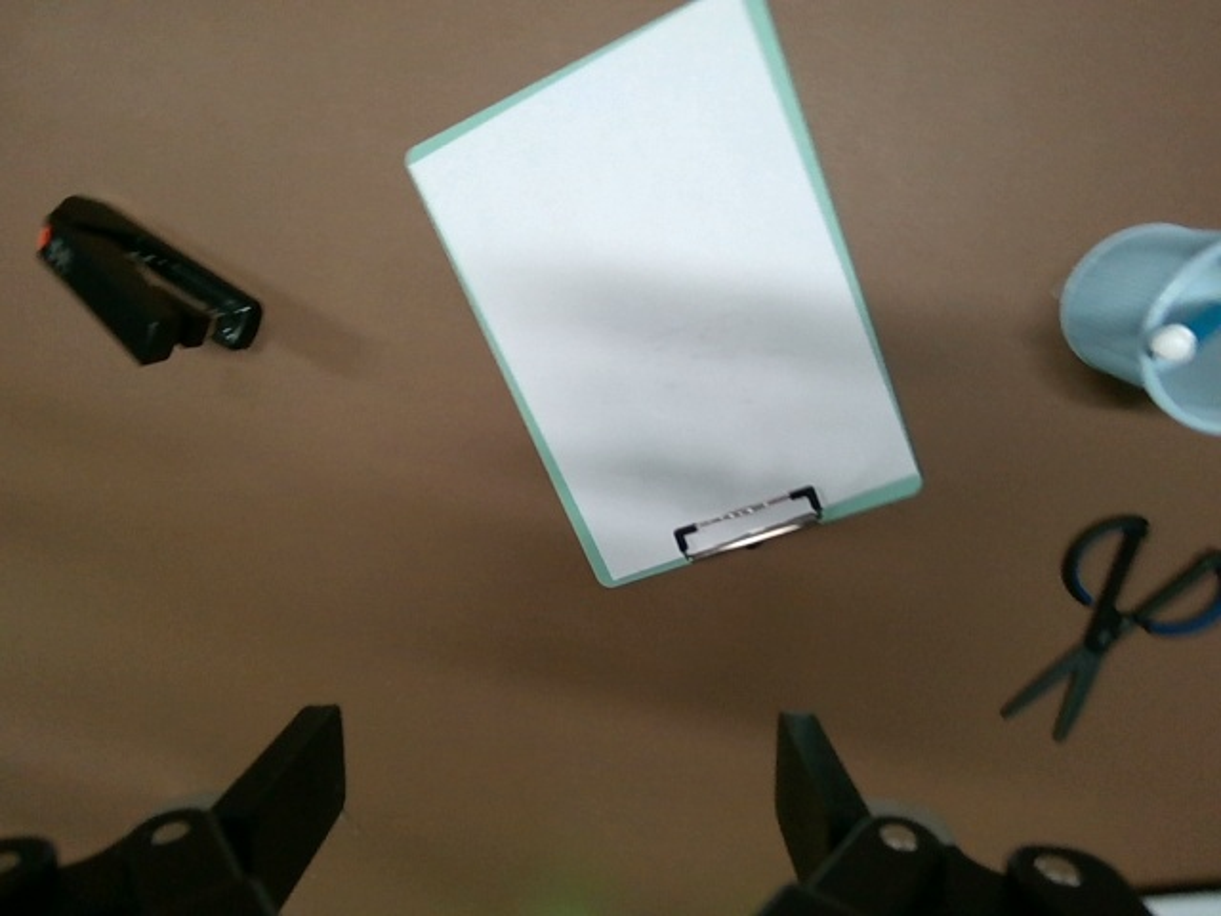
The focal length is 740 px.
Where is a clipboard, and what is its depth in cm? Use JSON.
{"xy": [659, 287], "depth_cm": 44.5}
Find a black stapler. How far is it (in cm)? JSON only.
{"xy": [151, 287], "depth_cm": 44.0}
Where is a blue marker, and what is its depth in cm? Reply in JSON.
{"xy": [1174, 344], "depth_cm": 30.4}
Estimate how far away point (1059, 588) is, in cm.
46.4
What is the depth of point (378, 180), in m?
0.454
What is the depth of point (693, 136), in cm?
41.6
